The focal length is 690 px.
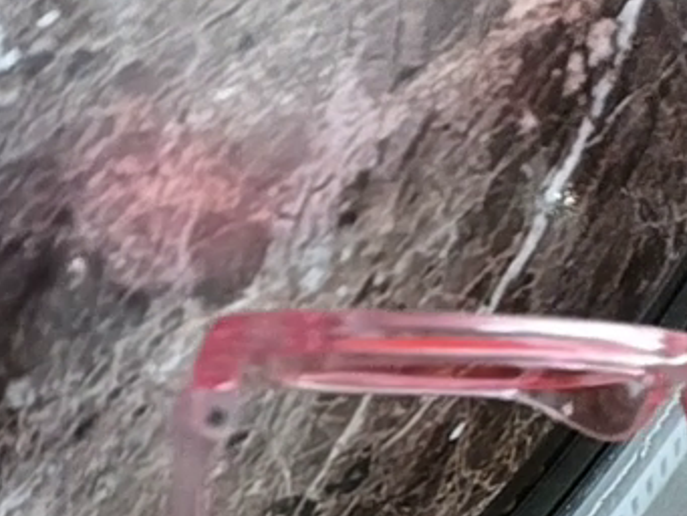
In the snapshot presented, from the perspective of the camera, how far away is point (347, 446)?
149 millimetres

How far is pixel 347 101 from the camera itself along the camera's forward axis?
11.9cm

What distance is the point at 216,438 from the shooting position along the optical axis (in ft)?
0.41

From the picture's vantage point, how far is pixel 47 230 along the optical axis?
3.69 inches

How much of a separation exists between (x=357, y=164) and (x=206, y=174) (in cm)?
3.0

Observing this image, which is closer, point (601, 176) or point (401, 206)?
point (401, 206)

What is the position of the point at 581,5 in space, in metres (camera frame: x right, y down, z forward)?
(0.057, -0.059, 0.151)

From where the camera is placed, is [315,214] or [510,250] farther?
[510,250]

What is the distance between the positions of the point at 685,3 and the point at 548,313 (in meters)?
0.10

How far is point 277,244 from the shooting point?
0.393 ft

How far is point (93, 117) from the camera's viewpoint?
93 millimetres

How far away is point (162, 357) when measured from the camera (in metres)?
0.11

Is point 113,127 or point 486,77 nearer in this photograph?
point 113,127

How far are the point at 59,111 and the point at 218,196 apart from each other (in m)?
0.03

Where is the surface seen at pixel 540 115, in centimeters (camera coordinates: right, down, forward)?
(4.6, -3.2, 15.3)

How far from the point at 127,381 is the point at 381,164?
0.197 feet

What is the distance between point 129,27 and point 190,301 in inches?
1.80

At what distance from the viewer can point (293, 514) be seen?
0.481ft

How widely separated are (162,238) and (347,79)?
4.2cm

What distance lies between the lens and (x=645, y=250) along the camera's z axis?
207 millimetres

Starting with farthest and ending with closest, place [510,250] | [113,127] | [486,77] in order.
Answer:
[510,250]
[486,77]
[113,127]

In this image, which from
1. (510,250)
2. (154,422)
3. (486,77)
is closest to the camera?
(154,422)

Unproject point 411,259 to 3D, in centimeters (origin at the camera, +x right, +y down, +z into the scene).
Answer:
(1.4, 0.0, 14.1)
